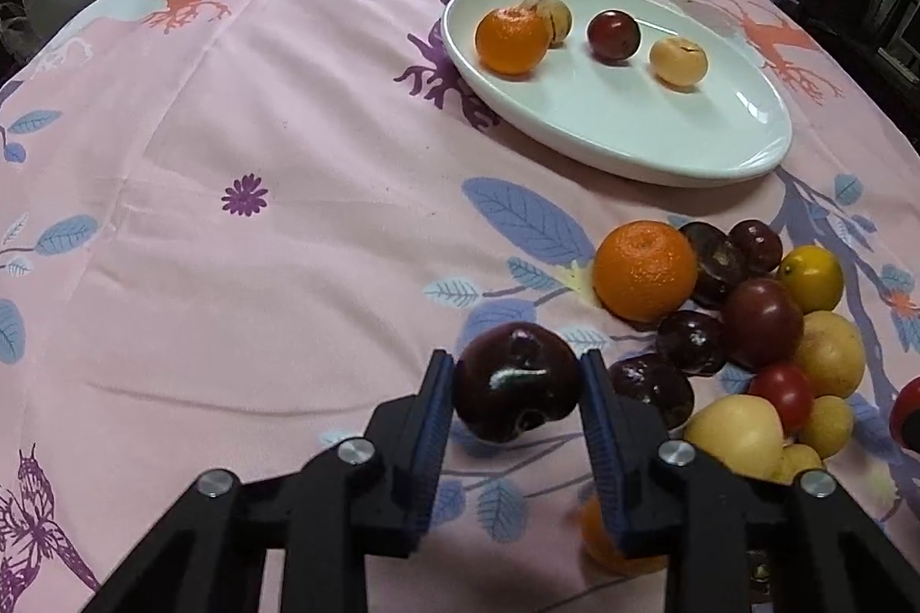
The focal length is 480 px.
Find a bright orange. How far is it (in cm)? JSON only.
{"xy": [645, 264], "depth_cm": 18.9}
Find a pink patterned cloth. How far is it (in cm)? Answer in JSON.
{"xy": [213, 232], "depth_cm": 19.2}
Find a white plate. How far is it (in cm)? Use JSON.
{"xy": [615, 120], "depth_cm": 29.4}
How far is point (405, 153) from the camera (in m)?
0.246
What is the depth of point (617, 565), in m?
0.122
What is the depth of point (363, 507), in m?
0.067
